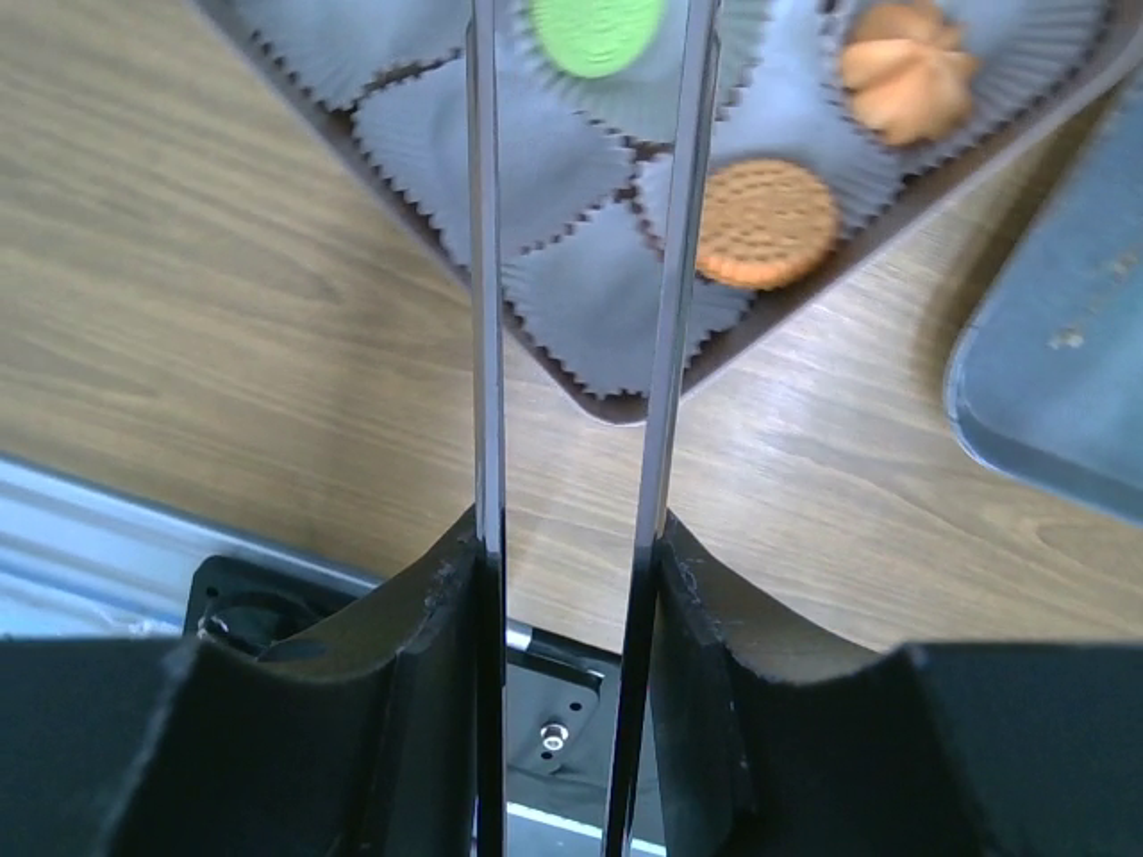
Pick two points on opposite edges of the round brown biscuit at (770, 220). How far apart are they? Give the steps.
Actual size ≈ 4.3 cm
Edges: (761, 290), (778, 159)
Size in pixels = sqrt((778 - 761)^2 + (290 - 159)^2) = 132 px
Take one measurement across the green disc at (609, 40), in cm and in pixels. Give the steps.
Actual size ≈ 3.4 cm
Edges: (536, 40), (652, 40)
Size in pixels = 652 - 536 = 116 px
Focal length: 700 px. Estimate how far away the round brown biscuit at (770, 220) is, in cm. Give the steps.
Depth = focal length * actual size / size in pixels = 700 * 4.3 / 132 = 22.8 cm
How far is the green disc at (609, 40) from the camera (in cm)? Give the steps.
Depth = focal length * actual size / size in pixels = 700 * 3.4 / 116 = 20.5 cm
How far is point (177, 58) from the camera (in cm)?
22.7
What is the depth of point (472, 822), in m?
0.111
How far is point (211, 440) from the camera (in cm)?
29.4
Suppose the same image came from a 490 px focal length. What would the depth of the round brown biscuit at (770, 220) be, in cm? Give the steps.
Depth = focal length * actual size / size in pixels = 490 * 4.3 / 132 = 16.0 cm
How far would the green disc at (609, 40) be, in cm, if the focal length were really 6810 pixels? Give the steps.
Depth = focal length * actual size / size in pixels = 6810 * 3.4 / 116 = 199.6 cm
